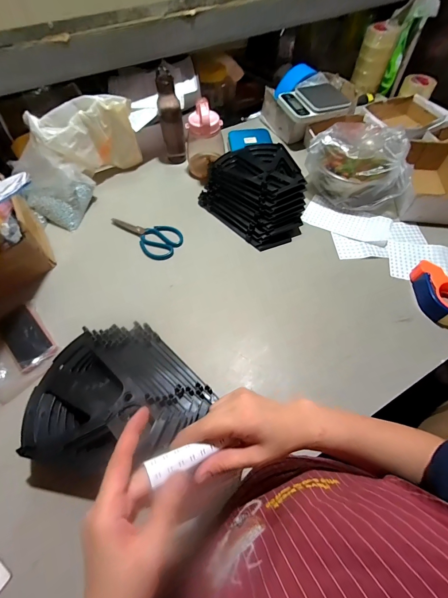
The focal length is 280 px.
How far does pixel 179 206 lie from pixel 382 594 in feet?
2.71

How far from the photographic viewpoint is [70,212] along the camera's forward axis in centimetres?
78.9

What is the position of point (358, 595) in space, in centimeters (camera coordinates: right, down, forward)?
(8.8, 19.5, 18.6)

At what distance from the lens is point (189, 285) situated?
2.299 ft

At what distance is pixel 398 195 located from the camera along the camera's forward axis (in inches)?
31.46

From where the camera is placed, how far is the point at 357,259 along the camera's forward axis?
742mm

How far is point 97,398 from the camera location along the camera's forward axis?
493 millimetres

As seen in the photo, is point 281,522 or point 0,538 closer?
point 281,522

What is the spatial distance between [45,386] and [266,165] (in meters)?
0.76

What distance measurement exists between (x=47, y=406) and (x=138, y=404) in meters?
0.16

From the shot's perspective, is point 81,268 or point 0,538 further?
point 81,268

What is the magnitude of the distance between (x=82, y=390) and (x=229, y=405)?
322mm

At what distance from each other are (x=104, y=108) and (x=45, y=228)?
0.37 m

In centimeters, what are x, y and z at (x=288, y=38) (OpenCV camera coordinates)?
(26.3, -106.1, 115.7)

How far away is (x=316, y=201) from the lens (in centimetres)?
86.1

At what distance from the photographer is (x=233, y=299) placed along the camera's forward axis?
694mm

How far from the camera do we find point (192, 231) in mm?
788

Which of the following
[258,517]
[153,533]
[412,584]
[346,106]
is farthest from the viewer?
[346,106]

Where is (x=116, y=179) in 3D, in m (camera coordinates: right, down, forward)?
(-0.335, -0.373, 0.883)

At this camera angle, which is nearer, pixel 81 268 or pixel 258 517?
pixel 258 517

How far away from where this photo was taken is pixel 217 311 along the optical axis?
673 mm

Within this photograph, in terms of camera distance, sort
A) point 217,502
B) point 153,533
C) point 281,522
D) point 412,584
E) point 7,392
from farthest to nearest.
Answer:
point 7,392 → point 217,502 → point 281,522 → point 153,533 → point 412,584

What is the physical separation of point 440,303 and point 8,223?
102.8cm
